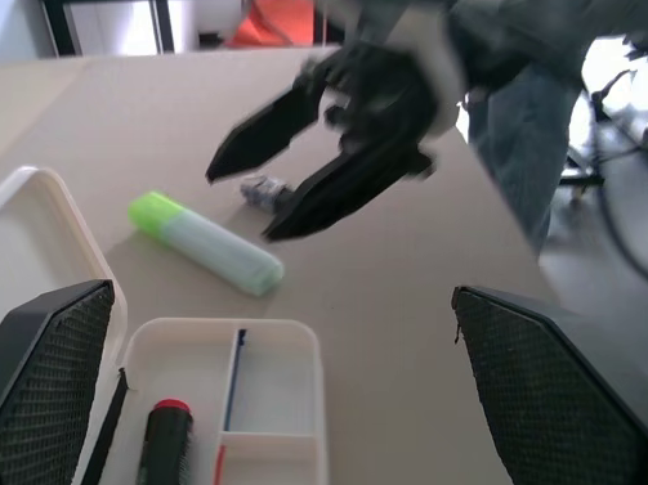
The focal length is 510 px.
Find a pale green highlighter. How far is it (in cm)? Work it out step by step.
Position in the image: (205, 241)
Endpoints: (194, 262), (216, 224)
Size in the image = √((216 - 194)² + (262 - 224)²) = 44 px
Actual size ≈ 2.5 cm
Depth = focal length × actual size / size in the image = 510 × 2.5 / 44 = 29.0 cm
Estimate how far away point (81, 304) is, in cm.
8.7
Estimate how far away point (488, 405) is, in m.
0.09
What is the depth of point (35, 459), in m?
0.07
